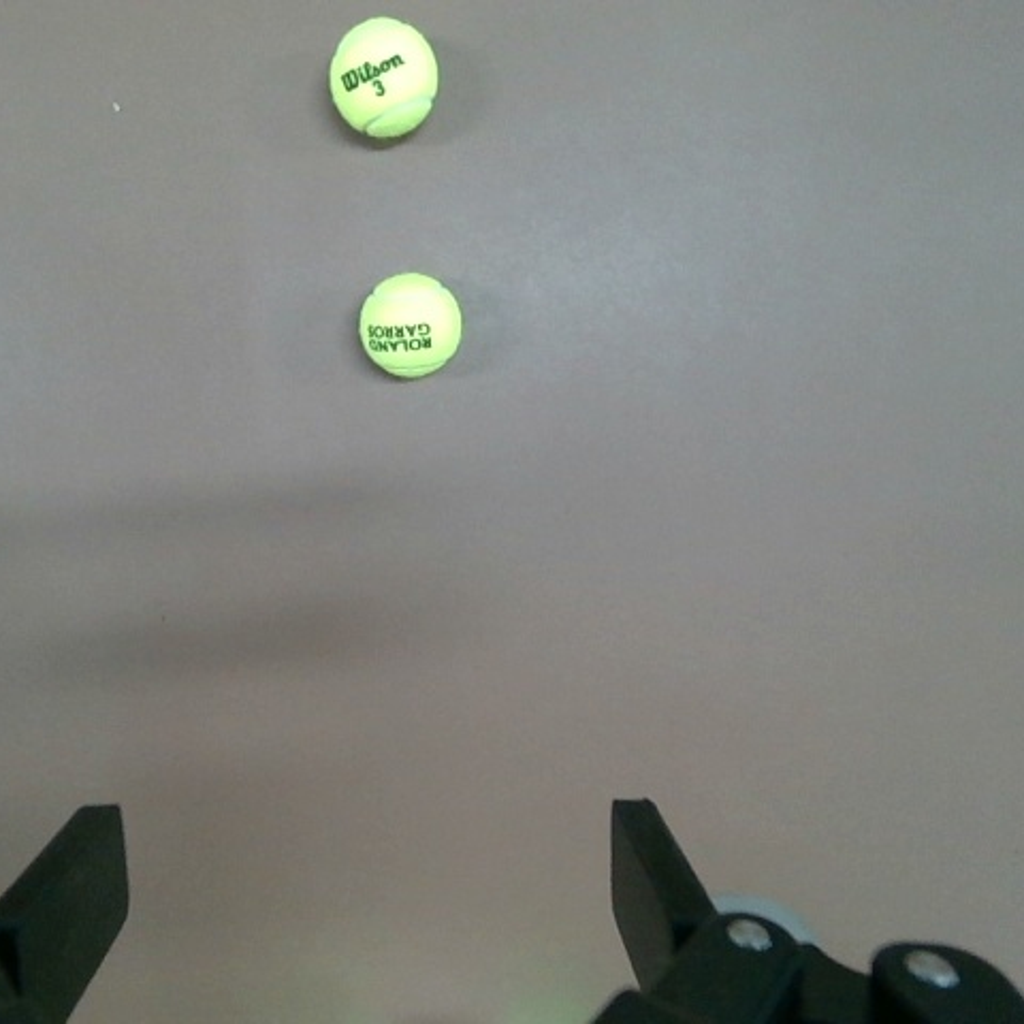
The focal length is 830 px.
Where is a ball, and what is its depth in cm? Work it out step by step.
Pixel: (382, 75)
Opposite edges: (333, 56), (433, 99)
Span in pixels = √((433 − 333)² + (99 − 56)²) = 109 px
Actual span ≈ 6.7 cm
Depth = focal length × actual span / span in pixels = 830 × 6.7 / 109 = 51.0 cm
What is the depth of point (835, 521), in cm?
61.3
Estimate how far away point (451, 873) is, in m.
0.663
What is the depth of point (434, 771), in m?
0.648
